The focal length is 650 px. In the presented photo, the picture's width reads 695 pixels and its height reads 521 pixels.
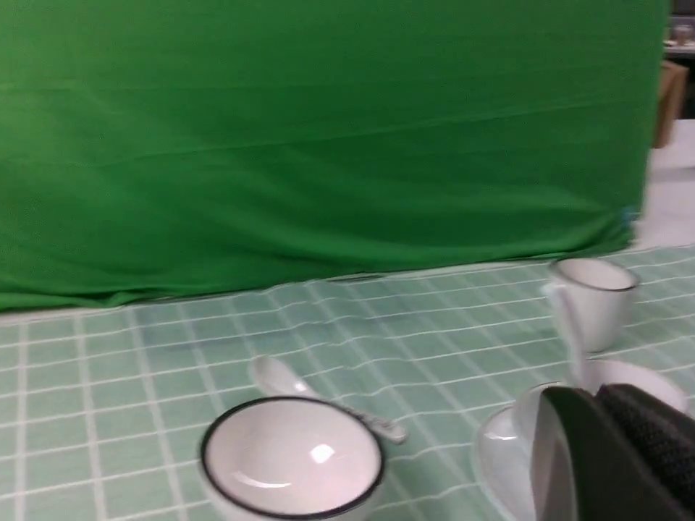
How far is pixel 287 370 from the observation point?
0.538 m

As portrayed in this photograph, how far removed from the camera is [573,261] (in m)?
0.658

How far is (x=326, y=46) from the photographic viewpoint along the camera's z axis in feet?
2.153

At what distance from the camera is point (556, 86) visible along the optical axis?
0.771m

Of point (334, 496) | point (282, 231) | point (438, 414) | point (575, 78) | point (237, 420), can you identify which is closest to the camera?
point (334, 496)

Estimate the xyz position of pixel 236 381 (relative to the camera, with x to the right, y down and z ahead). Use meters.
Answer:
(-0.094, 0.102, 0.548)

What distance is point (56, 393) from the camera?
0.517 metres

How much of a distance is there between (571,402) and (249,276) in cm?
61.5

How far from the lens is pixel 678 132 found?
160.6 cm

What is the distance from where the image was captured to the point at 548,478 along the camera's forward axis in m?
0.109

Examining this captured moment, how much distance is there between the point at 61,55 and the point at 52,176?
0.357 feet

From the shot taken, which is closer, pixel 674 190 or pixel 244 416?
pixel 244 416

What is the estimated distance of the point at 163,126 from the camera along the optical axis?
0.624 meters

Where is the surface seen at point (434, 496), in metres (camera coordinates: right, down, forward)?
(0.059, 0.160, 0.442)

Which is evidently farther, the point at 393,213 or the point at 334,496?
the point at 393,213

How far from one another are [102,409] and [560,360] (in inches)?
16.06

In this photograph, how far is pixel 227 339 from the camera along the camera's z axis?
1.990 ft

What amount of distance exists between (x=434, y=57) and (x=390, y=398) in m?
0.373

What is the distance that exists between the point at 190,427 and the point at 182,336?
0.129 m

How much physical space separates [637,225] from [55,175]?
798 millimetres

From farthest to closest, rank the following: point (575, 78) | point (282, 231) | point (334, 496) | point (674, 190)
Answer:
point (674, 190) > point (575, 78) > point (282, 231) > point (334, 496)

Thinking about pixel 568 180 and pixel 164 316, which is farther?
pixel 568 180

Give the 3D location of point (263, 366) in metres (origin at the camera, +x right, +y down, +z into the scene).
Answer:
(-0.069, 0.087, 0.532)
